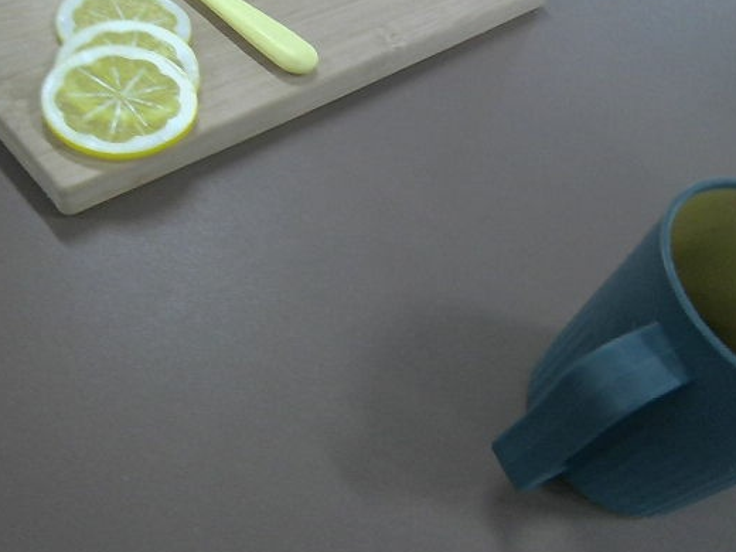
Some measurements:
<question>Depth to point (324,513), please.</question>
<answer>approximately 21.5 cm</answer>
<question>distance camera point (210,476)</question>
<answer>approximately 21.3 cm</answer>
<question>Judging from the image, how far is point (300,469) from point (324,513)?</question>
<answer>approximately 1.7 cm</answer>
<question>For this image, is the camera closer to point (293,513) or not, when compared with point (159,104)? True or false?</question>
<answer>true</answer>
